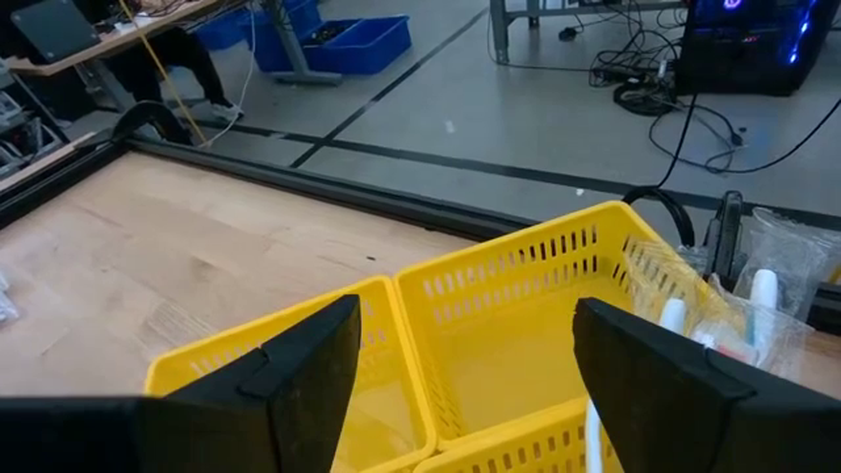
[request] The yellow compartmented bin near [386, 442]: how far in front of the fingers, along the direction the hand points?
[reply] About 9.5 cm.
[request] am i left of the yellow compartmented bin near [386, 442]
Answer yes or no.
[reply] no
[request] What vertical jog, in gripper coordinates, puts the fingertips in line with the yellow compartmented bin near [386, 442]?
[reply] 14.4 cm down.
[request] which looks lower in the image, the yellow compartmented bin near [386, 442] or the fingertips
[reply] The yellow compartmented bin near [386, 442].
